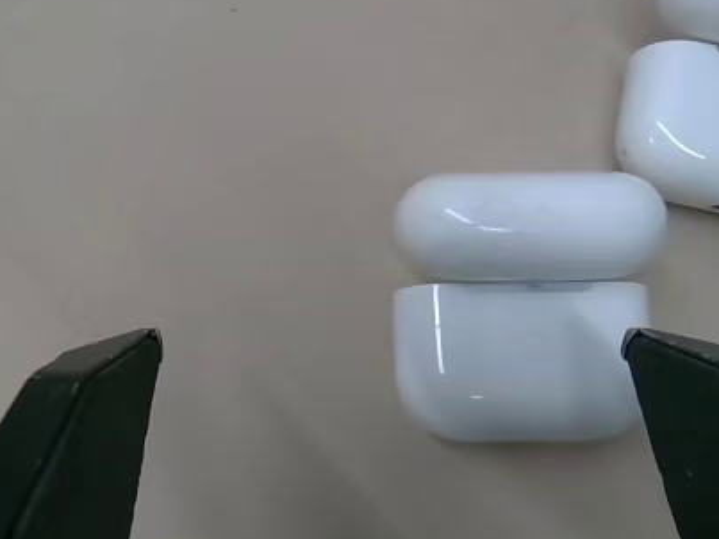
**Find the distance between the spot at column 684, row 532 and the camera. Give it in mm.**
Looks like 87 mm.

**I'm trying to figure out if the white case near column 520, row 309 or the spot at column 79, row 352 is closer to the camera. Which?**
I'd say the spot at column 79, row 352.

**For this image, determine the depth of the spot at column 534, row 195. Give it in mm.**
Looks like 129 mm.

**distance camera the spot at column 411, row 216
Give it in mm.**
The camera is 130 mm from the spot at column 411, row 216.

